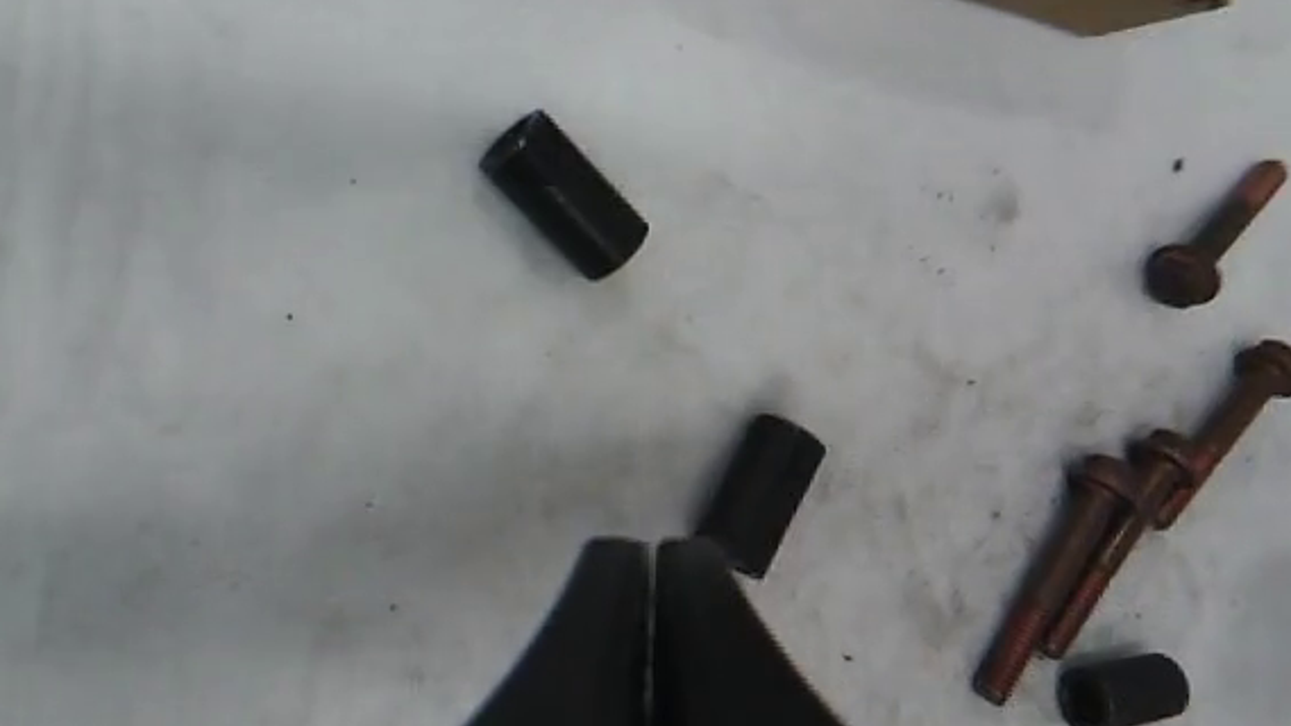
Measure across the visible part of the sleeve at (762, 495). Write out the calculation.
Actual span ~ 1.9 cm
Edges: (720, 474), (795, 512)
Span in pixels = sqrt((795 - 720)**2 + (512 - 474)**2) = 84 px
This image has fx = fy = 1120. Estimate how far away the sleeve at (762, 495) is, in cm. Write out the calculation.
Depth = focal length * actual span / span in pixels = 1120 * 1.9 / 84 = 25.3 cm
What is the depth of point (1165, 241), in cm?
34.5
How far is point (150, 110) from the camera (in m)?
0.203
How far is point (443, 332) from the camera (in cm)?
22.8
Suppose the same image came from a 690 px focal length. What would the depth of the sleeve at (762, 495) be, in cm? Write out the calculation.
Depth = focal length * actual span / span in pixels = 690 * 1.9 / 84 = 15.6 cm
